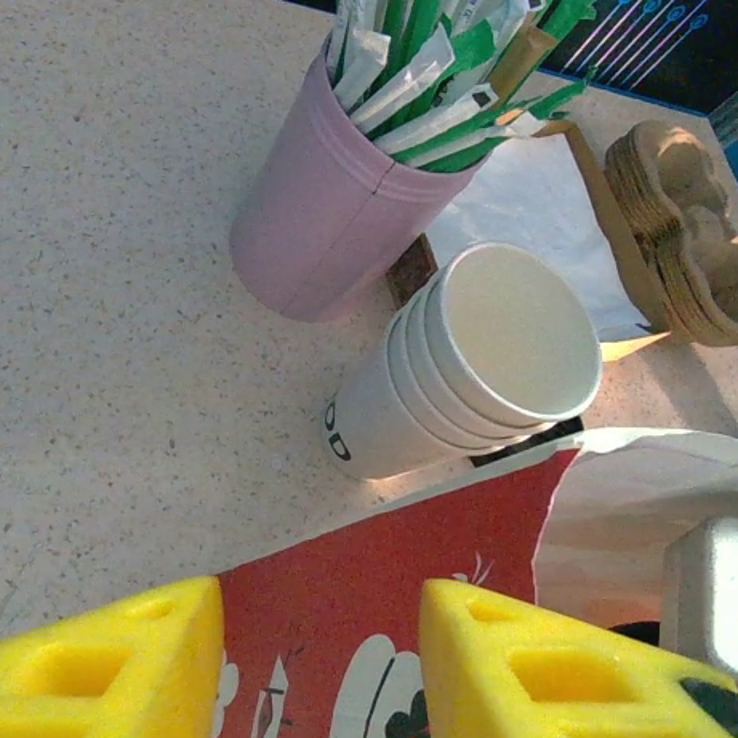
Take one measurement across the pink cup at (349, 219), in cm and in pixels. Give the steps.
Actual span ≈ 9.3 cm
Edge pixels: (267, 160), (398, 255)
Apparent span = √((398 - 267)² + (255 - 160)²) = 162 px
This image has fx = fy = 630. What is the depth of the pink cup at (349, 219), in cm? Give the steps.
Depth = focal length · actual span / apparent span = 630 · 9.3 / 162 = 36.2 cm
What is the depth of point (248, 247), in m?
0.400
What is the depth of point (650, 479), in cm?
14.4
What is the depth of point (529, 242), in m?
0.501
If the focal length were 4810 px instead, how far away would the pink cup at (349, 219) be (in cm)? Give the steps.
Depth = focal length · actual span / apparent span = 4810 · 9.3 / 162 = 276.1 cm
